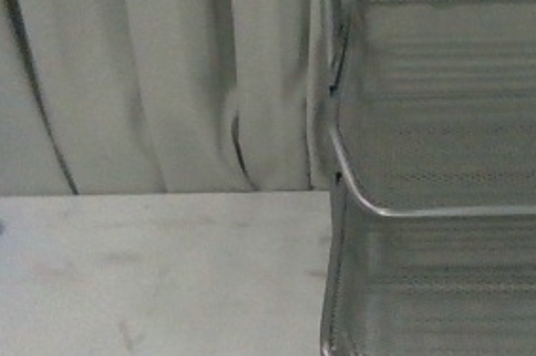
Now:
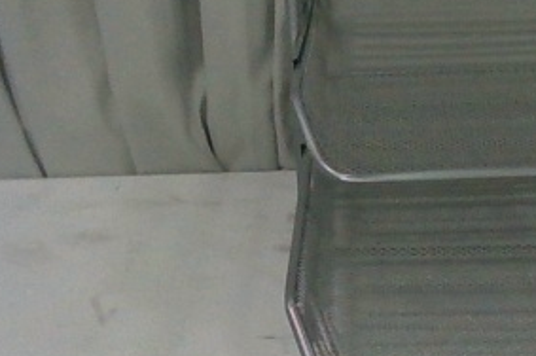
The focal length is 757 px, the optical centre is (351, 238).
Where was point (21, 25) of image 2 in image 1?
[54, 43]
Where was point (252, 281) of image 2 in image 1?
[283, 307]
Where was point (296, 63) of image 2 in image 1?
[332, 89]
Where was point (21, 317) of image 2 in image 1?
[49, 340]
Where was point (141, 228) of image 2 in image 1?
[170, 249]
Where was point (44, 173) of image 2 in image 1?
[74, 190]
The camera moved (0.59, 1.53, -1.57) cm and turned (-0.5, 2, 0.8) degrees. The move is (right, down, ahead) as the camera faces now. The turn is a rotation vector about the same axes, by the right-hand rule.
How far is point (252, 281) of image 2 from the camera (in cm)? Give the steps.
Match in image 1: (283, 307)
Lens distortion: small
With the camera's turn undone = (283, 307) rotated by (0.5, -2, -0.8) degrees = (257, 302)
Disparity in y = 302 - 281 = 21 px
Pixels from centre = 302 - 238 = 64 px
Depth = (focal length · move down - pixels from centre · move ahead) / disparity = (757 · 1.53 - 64 · (-1.57)) / 21 = (1158.21 - (-100.48)) / 21 = 1258.69 / 21 = 59.9 cm
